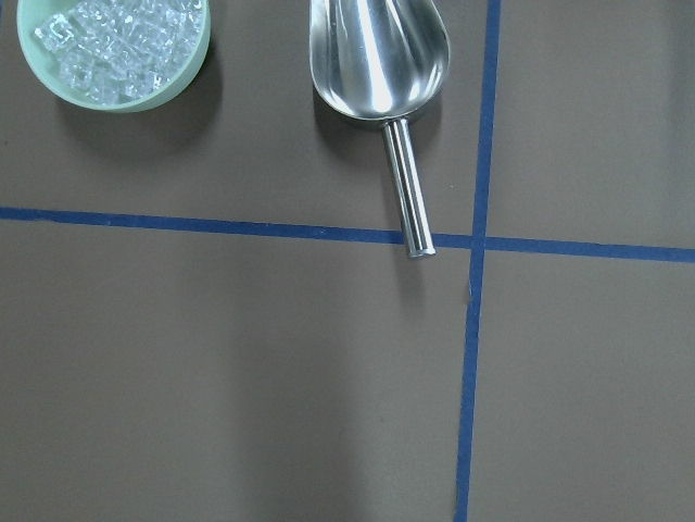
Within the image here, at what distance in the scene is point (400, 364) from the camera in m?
0.378

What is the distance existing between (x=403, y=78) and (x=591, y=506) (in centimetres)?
33.9

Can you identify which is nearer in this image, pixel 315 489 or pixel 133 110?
pixel 133 110

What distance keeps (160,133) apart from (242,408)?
22.4cm

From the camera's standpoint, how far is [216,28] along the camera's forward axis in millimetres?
394

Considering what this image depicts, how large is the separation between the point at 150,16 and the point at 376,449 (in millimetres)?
360

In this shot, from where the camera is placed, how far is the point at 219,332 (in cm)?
38.8

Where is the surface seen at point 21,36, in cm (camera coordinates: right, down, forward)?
(-22.7, -15.4, 34.6)

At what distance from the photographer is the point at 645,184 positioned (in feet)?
1.211

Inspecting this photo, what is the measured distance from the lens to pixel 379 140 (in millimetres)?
384

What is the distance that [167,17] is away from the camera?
1.189 ft

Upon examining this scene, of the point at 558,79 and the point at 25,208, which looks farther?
the point at 25,208

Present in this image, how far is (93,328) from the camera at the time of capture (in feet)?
1.295

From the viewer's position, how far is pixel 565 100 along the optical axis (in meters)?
0.374

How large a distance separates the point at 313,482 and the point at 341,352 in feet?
0.329

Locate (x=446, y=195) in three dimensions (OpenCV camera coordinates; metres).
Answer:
(0.074, -0.048, 0.379)

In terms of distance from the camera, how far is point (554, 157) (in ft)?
1.227

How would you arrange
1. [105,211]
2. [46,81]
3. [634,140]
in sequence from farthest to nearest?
[105,211] → [634,140] → [46,81]

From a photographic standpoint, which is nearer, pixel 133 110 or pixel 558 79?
pixel 133 110

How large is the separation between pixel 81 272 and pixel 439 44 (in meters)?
0.320

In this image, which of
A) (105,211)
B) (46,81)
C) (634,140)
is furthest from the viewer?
(105,211)

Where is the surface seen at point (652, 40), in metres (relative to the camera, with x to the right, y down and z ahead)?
(0.225, -0.162, 0.371)

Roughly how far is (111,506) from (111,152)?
0.908 feet
